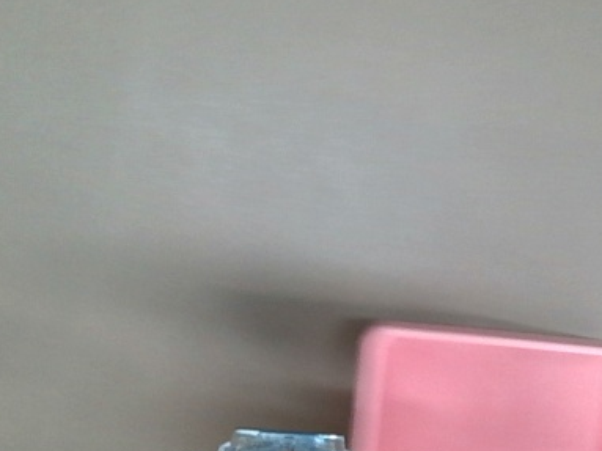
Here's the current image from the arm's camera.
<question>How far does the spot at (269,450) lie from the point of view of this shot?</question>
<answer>Estimated at 151 millimetres.</answer>
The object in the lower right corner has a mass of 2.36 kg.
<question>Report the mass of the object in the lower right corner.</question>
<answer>Its mass is 2.36 kg.</answer>
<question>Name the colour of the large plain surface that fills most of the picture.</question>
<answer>The surface is grey.</answer>
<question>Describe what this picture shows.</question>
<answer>A blurry close view shows a plain grey surface with a pink, box-like object with a rounded corner at the lower right, a soft shadow beside it, and a shiny, bluish-grey object partly visible at the bottom edge.</answer>
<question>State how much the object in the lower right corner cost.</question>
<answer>I can't tell its price from the photo.</answer>
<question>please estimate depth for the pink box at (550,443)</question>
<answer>Looks like 310 millimetres.</answer>
